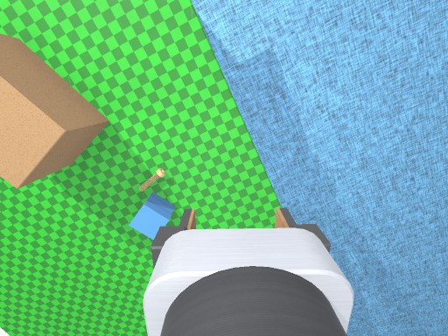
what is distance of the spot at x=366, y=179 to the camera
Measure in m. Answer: 1.023 metres
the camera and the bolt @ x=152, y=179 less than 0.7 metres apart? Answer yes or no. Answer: yes
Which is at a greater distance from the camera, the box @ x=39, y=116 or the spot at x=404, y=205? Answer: the spot at x=404, y=205
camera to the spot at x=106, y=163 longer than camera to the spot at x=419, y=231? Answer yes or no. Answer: no
